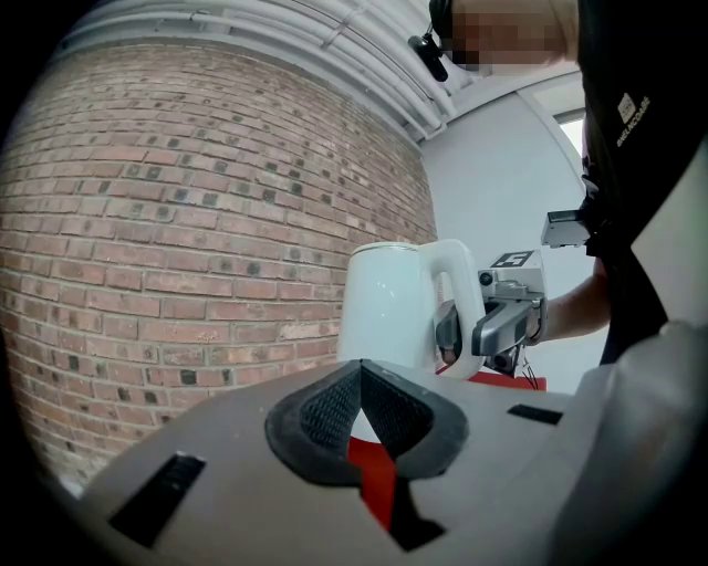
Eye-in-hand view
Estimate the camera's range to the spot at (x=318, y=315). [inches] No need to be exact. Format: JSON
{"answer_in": 20}
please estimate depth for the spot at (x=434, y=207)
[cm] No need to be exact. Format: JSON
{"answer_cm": 120}
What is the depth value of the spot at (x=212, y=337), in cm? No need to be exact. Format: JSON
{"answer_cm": 32}
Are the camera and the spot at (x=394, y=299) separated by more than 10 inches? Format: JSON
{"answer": false}
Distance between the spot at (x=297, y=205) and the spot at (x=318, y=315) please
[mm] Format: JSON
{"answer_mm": 368}
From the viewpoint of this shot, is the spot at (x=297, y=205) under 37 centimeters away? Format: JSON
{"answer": false}
